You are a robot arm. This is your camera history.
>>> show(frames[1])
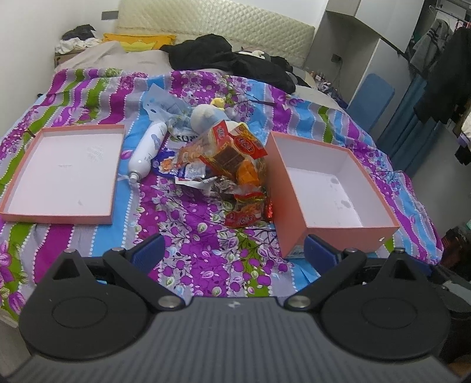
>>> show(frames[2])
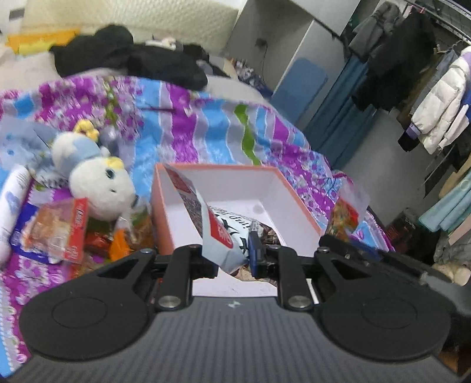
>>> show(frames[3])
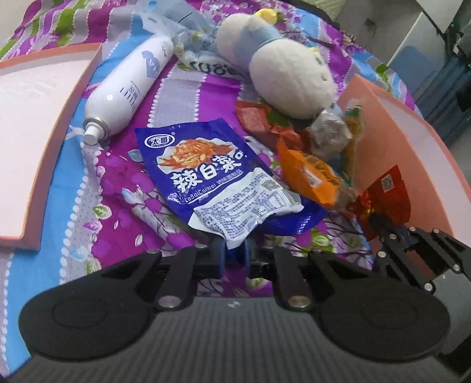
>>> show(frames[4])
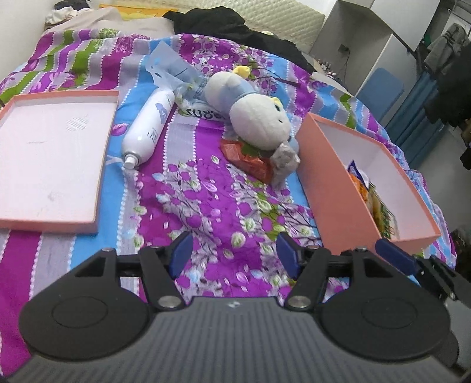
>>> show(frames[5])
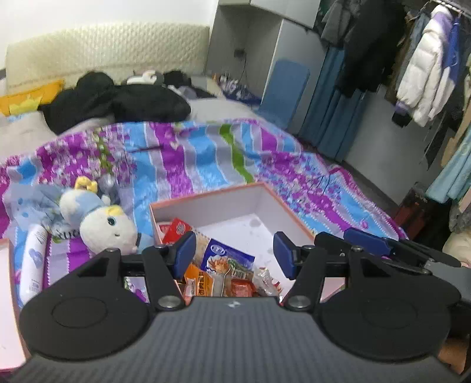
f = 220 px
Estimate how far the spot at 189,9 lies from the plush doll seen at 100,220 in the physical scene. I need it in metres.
1.948 meters

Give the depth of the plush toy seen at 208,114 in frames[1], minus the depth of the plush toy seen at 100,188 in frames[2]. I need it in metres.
0.280 meters

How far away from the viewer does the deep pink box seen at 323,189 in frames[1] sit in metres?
0.681 meters

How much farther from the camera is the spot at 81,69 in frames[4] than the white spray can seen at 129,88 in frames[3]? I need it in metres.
0.259 meters

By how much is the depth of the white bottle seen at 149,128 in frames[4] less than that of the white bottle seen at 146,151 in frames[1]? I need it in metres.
0.168 meters

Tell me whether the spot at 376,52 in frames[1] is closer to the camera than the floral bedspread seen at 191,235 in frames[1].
no

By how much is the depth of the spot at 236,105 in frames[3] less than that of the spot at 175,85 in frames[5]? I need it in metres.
1.066 meters

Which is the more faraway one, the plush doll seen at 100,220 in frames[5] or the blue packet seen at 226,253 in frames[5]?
the blue packet

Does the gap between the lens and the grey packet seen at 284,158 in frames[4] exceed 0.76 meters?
no

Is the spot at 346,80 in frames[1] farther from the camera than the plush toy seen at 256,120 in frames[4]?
yes

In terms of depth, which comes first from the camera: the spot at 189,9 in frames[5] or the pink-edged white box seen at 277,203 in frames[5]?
the pink-edged white box seen at 277,203 in frames[5]

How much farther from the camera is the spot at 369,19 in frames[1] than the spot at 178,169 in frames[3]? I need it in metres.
1.010 meters

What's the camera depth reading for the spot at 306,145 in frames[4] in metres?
0.470 meters

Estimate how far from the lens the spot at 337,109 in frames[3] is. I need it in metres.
0.308 meters

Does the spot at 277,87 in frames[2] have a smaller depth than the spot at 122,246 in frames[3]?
no

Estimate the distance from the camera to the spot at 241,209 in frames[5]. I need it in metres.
0.621 meters

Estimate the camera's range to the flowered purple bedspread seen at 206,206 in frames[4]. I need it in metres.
0.346 meters

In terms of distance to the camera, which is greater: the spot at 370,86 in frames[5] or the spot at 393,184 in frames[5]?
the spot at 393,184 in frames[5]

